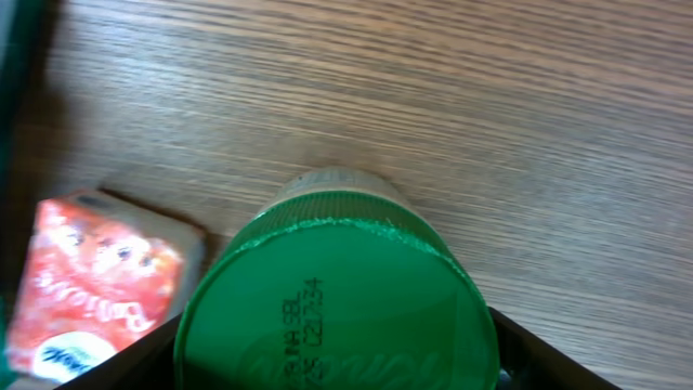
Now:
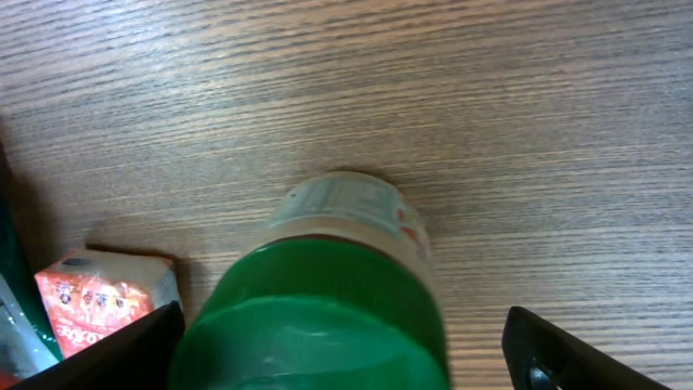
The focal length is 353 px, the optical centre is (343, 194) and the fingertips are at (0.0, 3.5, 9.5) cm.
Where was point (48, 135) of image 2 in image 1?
[119, 53]
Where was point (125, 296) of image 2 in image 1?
[155, 254]
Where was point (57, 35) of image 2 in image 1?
out of view
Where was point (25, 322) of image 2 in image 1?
out of view
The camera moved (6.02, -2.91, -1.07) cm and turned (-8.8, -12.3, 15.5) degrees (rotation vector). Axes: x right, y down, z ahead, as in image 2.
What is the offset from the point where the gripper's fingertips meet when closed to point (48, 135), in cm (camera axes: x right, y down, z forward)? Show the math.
In image 1: (119, 53)
Lens distortion: small
Without the rotation = (119, 53) rotated by (8.8, 12.3, -15.5) degrees = (170, 61)
Disparity in x = 170 - 48 = 122 px
Pixels from centre = 170 - 343 = -173 px
Depth = (focal length * move right - pixels from centre * move ahead) / disparity = (353 * 6.02 - (-173) * (-1.07)) / 122 = (2125.06 - 185.11) / 122 = 1939.95 / 122 = 15.9 cm
Right of the camera: about -13.5 cm
Down from the camera: about -2.7 cm
Offset = (right, down, depth) - fingertips = (-13.5, -2.7, 15.9) - (0.0, 3.5, 9.5) = (-13.5, -6.2, 6.4) cm
Would the fingertips close on that exact spot? no
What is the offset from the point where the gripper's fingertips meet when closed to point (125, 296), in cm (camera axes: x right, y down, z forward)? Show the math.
In image 1: (155, 254)
Lens distortion: small
Without the rotation = (155, 254) rotated by (8.8, 12.3, -15.5) degrees = (259, 231)
Disparity in x = 259 - 125 = 134 px
Pixels from centre = 259 - 343 = -84 px
Depth = (focal length * move right - pixels from centre * move ahead) / disparity = (353 * 6.02 - (-84) * (-1.07)) / 134 = (2125.06 - 89.88) / 134 = 2035.18 / 134 = 15.2 cm
Right of the camera: about -9.5 cm
Down from the camera: about 4.5 cm
Offset = (right, down, depth) - fingertips = (-9.5, 4.5, 15.2) - (0.0, 3.5, 9.5) = (-9.5, 1.0, 5.7) cm
Would the fingertips close on that exact spot? no
